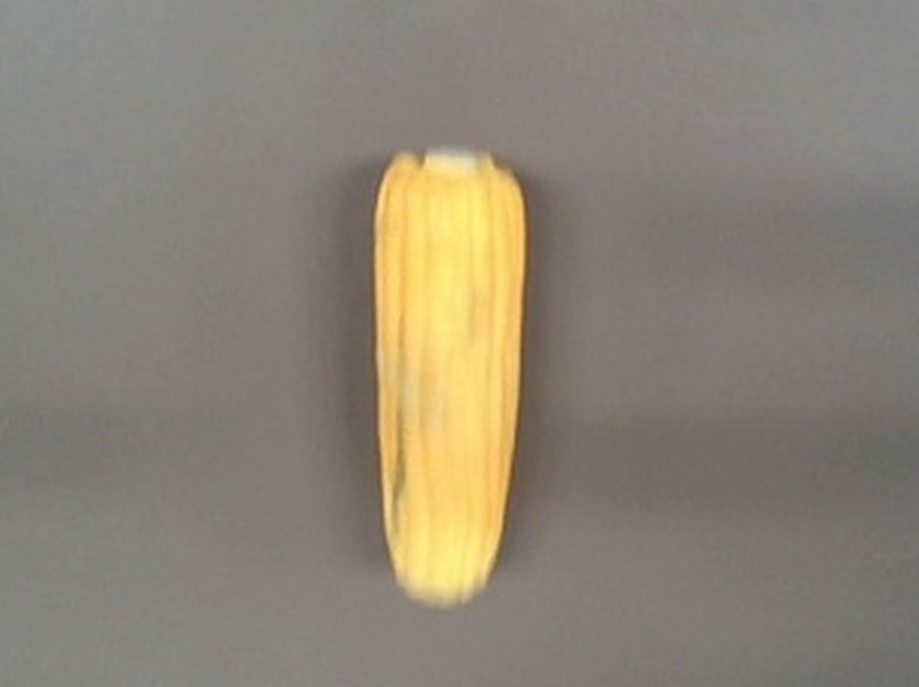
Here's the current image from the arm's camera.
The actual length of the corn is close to 0.16 m.
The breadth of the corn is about 0.05 m.
